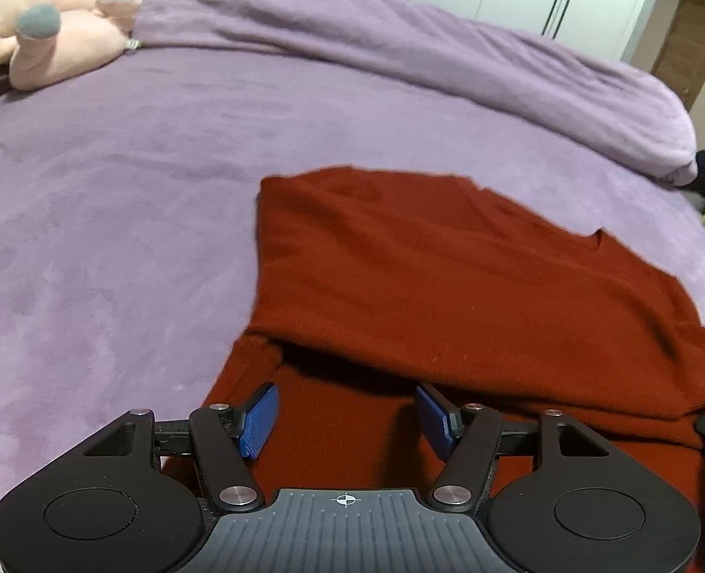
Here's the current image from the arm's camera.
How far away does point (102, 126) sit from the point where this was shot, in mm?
I'd say 320 mm.

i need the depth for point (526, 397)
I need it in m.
0.162 m.

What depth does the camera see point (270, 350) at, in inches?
6.5 in from the camera.

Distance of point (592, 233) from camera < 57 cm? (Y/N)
Y

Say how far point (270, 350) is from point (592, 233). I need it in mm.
They're about 375 mm apart.

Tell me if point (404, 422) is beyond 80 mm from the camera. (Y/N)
Y

